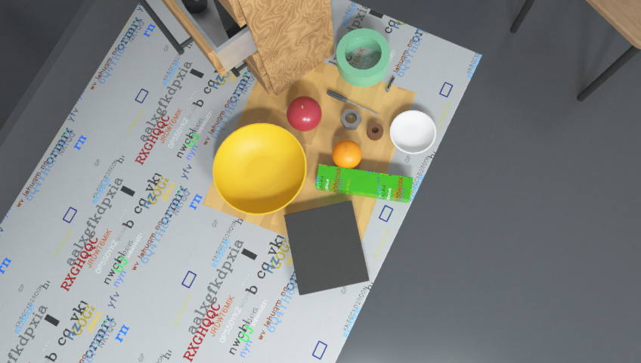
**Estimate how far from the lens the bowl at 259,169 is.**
around 106.3 centimeters

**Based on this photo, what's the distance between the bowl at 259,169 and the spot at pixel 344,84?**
around 25.7 centimeters

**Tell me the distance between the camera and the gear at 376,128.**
around 105.5 centimeters

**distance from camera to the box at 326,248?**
around 99.1 centimeters

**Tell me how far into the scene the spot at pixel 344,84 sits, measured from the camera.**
around 109.7 centimeters

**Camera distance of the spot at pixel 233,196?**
around 103.2 centimeters

